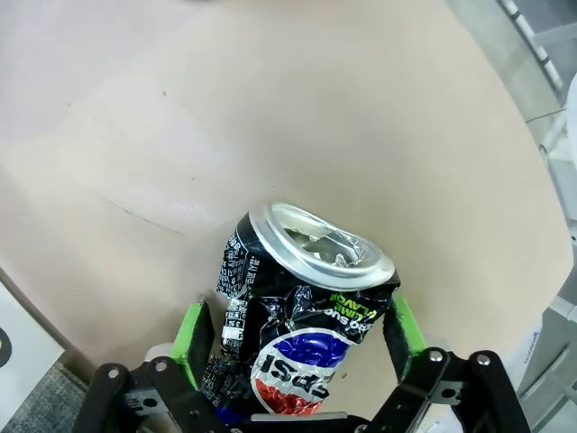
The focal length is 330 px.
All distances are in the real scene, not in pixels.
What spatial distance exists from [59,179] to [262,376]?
0.440ft

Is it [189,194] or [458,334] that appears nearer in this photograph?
[189,194]

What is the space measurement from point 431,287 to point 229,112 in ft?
0.45

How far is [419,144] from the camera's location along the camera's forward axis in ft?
0.49

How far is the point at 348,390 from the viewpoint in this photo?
177mm

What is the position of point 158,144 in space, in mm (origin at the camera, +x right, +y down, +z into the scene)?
(-59, -35, 137)

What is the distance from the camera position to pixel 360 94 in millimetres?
141

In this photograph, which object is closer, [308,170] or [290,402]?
[290,402]

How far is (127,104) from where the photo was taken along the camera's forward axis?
0.429 ft

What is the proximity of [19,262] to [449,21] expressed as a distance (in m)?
0.27

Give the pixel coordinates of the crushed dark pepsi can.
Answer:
(306, 289)

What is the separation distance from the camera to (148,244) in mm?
146

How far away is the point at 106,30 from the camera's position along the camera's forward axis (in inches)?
4.75

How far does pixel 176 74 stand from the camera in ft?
0.43

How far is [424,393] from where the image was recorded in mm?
78

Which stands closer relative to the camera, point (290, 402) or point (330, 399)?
point (290, 402)

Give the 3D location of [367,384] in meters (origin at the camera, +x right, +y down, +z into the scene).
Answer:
(0.047, 0.098, 0.177)

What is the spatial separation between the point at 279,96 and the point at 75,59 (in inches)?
4.15
